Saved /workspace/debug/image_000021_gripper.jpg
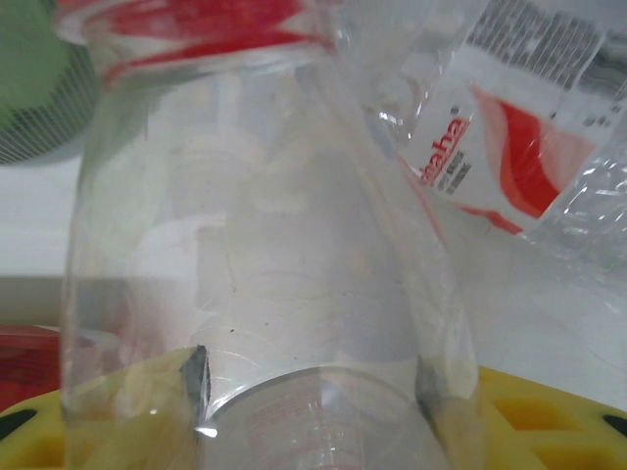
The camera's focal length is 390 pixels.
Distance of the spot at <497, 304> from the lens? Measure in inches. The depth is 6.4 in.
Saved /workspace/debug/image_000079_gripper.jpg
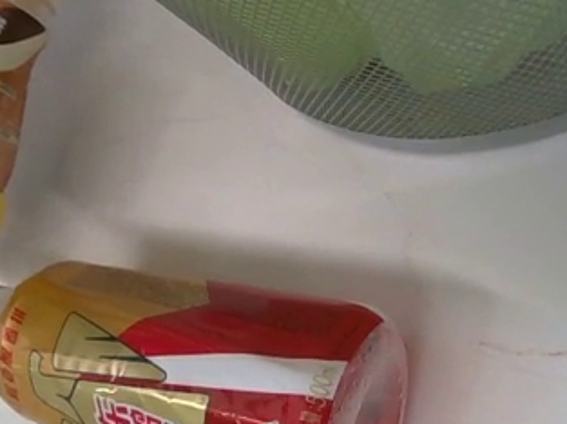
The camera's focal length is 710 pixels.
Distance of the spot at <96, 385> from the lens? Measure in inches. Its depth is about 8.8 in.
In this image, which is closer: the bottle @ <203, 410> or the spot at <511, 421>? Closer: the bottle @ <203, 410>
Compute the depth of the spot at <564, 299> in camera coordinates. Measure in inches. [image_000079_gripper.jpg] Maybe 9.4 in.
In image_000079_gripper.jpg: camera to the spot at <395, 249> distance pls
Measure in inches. It's 10.5 in away.
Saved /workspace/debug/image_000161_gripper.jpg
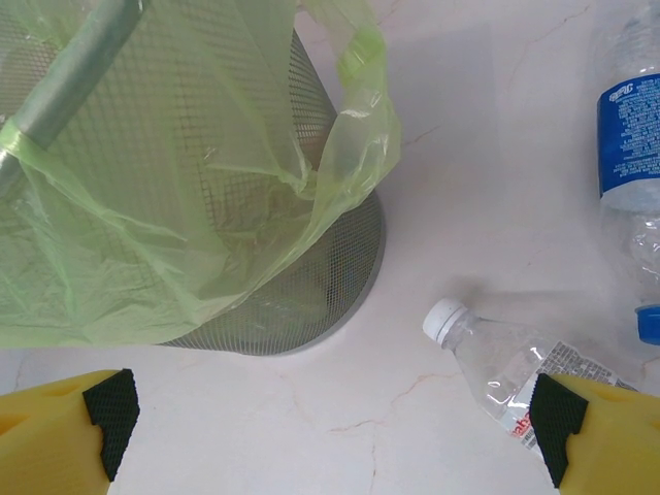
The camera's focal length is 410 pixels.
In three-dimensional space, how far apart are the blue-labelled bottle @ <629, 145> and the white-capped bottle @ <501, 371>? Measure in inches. Best guess: 6.6 in.
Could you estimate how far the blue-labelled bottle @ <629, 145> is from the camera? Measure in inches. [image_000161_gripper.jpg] 10.1 in, roughly.
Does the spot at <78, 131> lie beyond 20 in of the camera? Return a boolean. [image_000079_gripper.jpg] false
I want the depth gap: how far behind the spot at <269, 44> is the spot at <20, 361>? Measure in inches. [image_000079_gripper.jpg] 1.3 in behind.
